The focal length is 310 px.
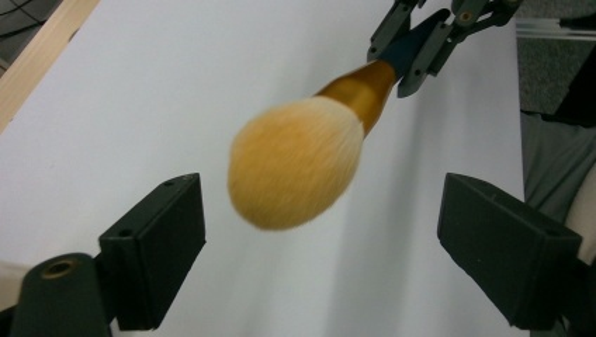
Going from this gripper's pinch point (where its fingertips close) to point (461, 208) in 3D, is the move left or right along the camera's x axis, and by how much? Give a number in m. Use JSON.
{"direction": "right", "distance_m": 0.036}

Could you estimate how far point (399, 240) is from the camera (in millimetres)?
223

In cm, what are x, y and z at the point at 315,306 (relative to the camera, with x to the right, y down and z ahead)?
(1.3, 9.6, 21.0)

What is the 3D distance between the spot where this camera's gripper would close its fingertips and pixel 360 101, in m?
0.04

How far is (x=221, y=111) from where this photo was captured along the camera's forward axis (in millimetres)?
297

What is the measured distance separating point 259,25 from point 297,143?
0.970 feet

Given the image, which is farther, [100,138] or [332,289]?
[100,138]

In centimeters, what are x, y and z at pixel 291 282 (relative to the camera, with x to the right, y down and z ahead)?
(-0.3, 8.3, 21.9)

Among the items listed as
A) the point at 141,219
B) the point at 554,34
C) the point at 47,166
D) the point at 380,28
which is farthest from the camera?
the point at 554,34

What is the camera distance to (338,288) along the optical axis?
8.42 inches

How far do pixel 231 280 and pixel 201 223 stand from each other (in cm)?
14.9

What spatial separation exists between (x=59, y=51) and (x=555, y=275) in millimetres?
528

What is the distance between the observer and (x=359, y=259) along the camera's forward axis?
0.22 metres

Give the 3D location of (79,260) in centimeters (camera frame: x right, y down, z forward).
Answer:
(-4.5, 1.9, 6.2)

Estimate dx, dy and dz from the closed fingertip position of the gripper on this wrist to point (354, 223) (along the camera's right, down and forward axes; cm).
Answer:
(3.4, 3.6, 12.0)

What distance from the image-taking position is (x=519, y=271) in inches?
2.63

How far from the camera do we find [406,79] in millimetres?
161

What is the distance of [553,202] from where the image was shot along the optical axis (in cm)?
27.8

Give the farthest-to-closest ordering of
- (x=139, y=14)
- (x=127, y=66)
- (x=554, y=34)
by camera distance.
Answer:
(x=554, y=34)
(x=139, y=14)
(x=127, y=66)

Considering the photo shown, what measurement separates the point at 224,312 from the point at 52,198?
196mm

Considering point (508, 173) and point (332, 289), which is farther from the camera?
point (508, 173)

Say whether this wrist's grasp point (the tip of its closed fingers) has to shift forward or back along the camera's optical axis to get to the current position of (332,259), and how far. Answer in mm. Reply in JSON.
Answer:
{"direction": "forward", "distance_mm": 111}

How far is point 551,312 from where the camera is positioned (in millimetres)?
65

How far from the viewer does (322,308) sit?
8.23 inches

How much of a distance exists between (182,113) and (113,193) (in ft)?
0.32

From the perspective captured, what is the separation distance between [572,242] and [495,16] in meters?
0.14

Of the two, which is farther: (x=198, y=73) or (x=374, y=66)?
(x=198, y=73)
